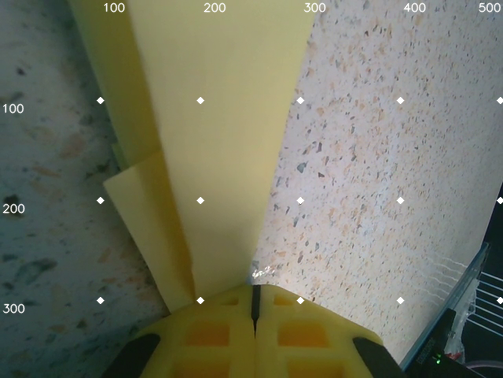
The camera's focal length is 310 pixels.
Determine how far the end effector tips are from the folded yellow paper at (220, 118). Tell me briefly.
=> Approximately 0.058 meters.
